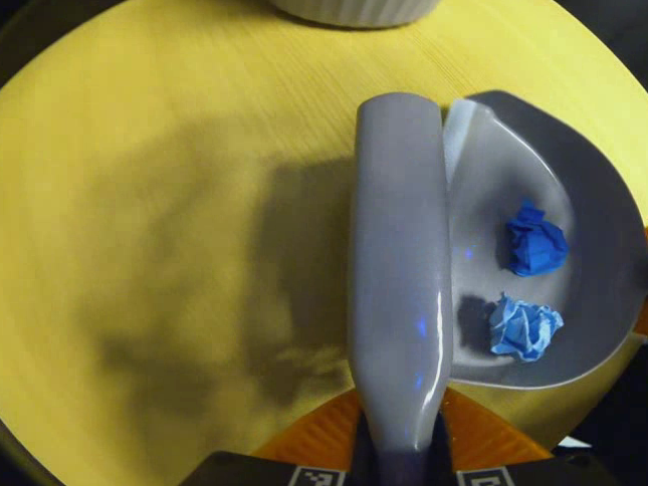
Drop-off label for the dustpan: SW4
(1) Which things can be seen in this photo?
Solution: A grey handled tool, a grey dustpan, two crumpled pieces, a ribbed white container, a round table and orange gripper fingers are in view.
(2) The spot at (213, 206) is how far from the camera?
Solution: about 0.196 m
(3) What's the depth to the broom @ (400, 259)?
Solution: about 0.099 m
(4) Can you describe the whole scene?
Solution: A gripper with orange fingers holds a smooth grey handle above a round yellow wooden tabletop. A grey dustpan with crumpled blue pieces in it lies to the right, and part of a ribbed pale container shows at the top. Soft shadows fall across the left of the table.
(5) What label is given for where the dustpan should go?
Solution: SW4
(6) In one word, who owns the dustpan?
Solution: Unknown
